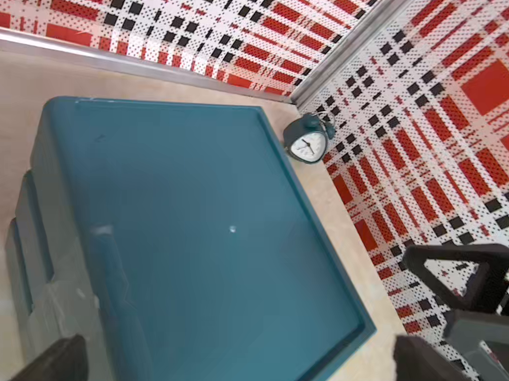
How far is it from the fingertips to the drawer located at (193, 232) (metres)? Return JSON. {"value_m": 0.11}
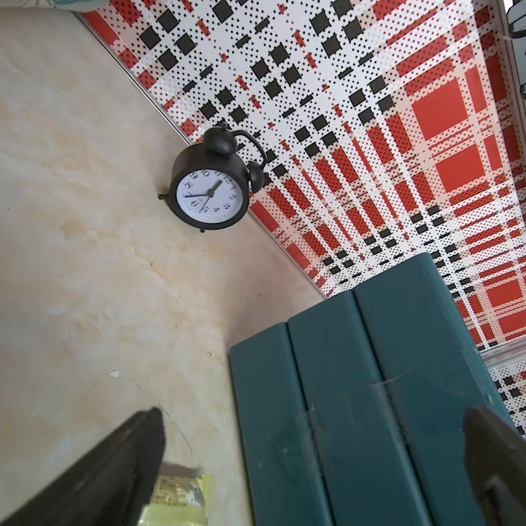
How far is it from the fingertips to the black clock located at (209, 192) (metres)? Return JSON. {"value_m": 0.31}
